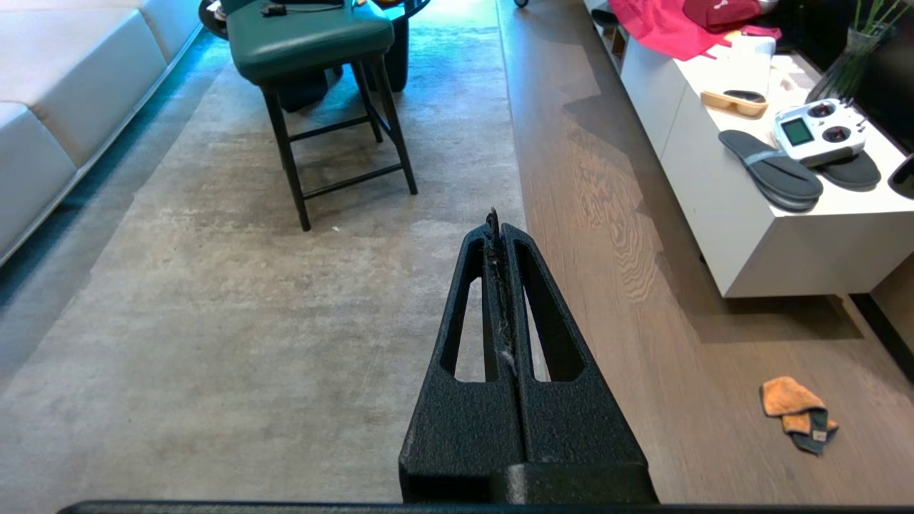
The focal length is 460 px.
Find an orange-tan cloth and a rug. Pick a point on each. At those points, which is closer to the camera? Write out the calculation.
Orange-tan cloth: pixel (791, 402), depth ≈ 108.2 cm
Rug: pixel (217, 380), depth ≈ 123.2 cm
Comparison: 108.2 < 123.2
Closer: orange-tan cloth
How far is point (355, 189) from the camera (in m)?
1.701
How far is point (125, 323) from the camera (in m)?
1.366
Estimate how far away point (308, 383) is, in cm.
121.6
